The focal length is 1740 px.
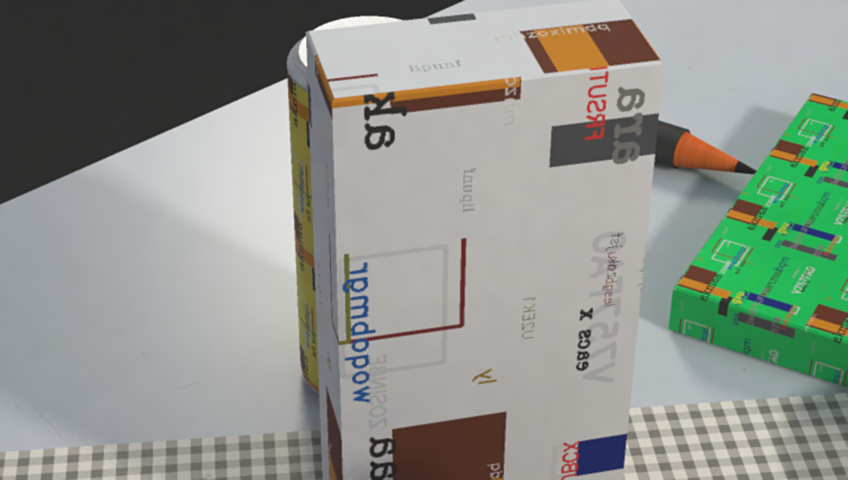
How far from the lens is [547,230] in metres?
0.494

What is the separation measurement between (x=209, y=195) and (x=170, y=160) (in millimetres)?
33

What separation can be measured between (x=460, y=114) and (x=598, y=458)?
0.142 m

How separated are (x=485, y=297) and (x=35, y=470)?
185 mm

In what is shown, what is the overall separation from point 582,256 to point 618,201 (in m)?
0.020

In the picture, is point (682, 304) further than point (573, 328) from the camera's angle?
Yes

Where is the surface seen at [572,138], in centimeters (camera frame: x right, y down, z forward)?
(4.1, -2.8, 47.8)

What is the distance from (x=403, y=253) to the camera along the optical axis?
48.7 cm

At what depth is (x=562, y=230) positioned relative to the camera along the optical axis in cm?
49.6

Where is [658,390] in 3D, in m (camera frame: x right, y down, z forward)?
(0.085, 0.054, 0.629)

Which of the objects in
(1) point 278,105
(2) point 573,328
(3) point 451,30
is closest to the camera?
(3) point 451,30

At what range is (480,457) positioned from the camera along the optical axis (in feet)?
1.770

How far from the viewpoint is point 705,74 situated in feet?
2.673

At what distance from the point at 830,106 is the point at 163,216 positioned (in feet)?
0.949

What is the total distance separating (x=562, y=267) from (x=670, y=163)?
0.820ft

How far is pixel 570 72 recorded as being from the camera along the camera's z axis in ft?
1.529

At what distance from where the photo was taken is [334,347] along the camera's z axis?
51.1 centimetres

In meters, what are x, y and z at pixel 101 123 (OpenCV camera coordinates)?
(-0.363, -0.131, 1.956)

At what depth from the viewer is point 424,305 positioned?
50.0 cm

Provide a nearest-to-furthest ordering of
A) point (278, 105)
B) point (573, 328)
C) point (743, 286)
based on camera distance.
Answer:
point (573, 328) → point (743, 286) → point (278, 105)

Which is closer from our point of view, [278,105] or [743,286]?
[743,286]

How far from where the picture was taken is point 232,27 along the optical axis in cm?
214.0

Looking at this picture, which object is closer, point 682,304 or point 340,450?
point 340,450
